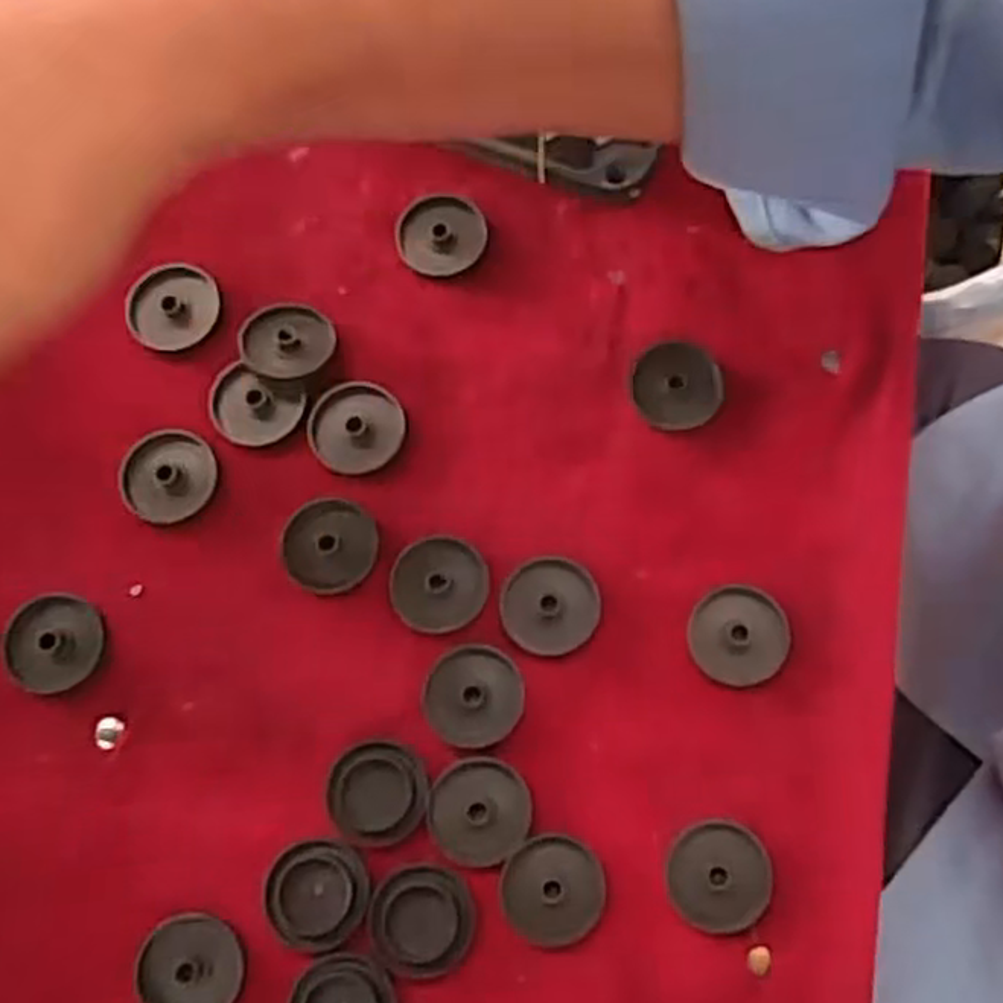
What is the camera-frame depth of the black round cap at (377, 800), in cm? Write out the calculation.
Edges: (376, 740), (376, 847)
Real size across the view: about 3.5 cm
Apparent size = 847 - 740 = 107 px
Focal length: about 1020 px
Depth = focal length * real size / apparent size = 1020 * 3.5 / 107 = 33.4 cm
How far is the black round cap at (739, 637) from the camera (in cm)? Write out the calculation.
Edges: (686, 637), (791, 637)
Real size across the view: about 3.5 cm
Apparent size = 791 - 686 = 105 px
Depth = focal length * real size / apparent size = 1020 * 3.5 / 105 = 34.0 cm
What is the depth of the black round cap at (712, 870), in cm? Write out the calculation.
Edges: (718, 819), (718, 935)
Real size across the view: about 3.7 cm
Apparent size = 935 - 819 = 116 px
Depth = focal length * real size / apparent size = 1020 * 3.7 / 116 = 32.5 cm
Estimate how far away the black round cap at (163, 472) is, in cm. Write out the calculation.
Edges: (119, 478), (219, 478)
Real size across the view: about 3.5 cm
Apparent size = 219 - 119 = 100 px
Depth = focal length * real size / apparent size = 1020 * 3.5 / 100 = 35.7 cm
